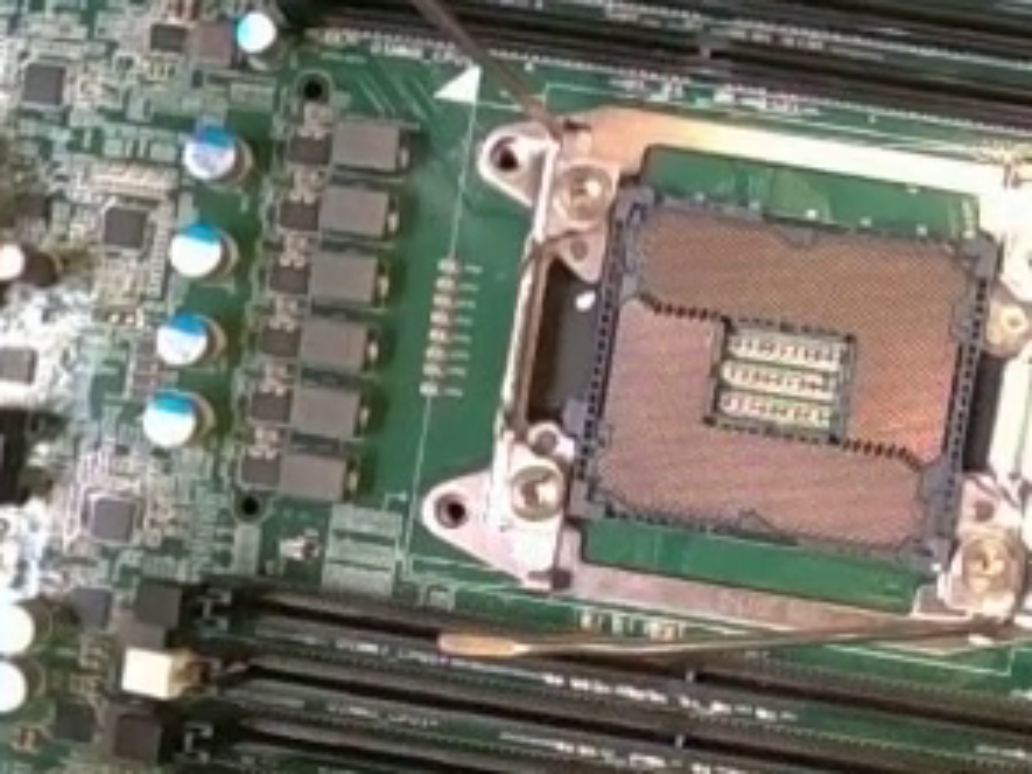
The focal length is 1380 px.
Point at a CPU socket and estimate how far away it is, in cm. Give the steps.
Location: (858, 394)
Edge pixels: (743, 620), (819, 140)
Apparent size = √((819 − 743)² + (620 − 140)²) = 486 px
Real size ≈ 7.6 cm
Distance from the camera = focal length × real size / apparent size = 1380 × 7.6 / 486 = 21.6 cm
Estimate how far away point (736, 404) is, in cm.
21.5
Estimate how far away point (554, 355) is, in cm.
21.6
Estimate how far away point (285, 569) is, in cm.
22.0
